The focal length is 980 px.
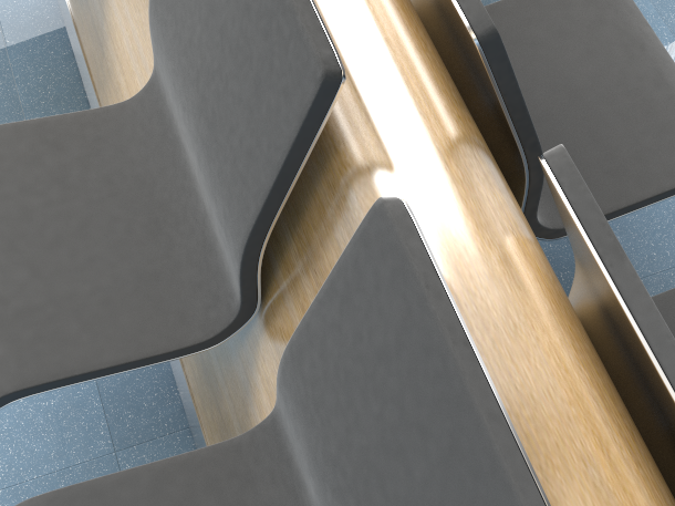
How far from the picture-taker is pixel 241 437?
4.59 ft

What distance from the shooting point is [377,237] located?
3.31 feet

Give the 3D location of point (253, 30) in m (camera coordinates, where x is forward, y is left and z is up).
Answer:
(1.23, 0.10, 0.27)

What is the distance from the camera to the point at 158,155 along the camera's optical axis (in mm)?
1648

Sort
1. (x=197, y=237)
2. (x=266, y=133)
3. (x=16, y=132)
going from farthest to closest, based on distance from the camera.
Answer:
1. (x=16, y=132)
2. (x=197, y=237)
3. (x=266, y=133)

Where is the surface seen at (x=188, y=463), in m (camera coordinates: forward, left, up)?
(1.38, 0.21, -0.30)

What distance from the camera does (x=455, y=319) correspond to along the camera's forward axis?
93cm

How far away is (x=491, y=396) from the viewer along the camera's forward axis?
0.89m

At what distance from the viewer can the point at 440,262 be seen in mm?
1089

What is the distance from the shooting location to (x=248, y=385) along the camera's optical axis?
154cm

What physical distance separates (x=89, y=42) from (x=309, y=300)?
1122 mm

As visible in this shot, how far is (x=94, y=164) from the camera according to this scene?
1648 mm

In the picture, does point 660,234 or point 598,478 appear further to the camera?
point 660,234

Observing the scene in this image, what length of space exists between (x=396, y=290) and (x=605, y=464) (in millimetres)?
273

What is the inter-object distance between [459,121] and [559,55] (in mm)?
636

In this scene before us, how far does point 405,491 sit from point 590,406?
0.69ft

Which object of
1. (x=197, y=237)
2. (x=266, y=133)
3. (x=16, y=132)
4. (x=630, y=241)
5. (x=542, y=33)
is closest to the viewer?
(x=266, y=133)

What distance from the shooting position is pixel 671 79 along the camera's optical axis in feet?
5.66

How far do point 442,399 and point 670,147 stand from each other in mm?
911

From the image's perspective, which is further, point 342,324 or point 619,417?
point 342,324

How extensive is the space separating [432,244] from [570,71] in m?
0.78

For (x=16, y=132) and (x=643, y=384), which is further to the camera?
(x=16, y=132)

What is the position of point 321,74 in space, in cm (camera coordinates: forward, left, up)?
(109, 2, 19)
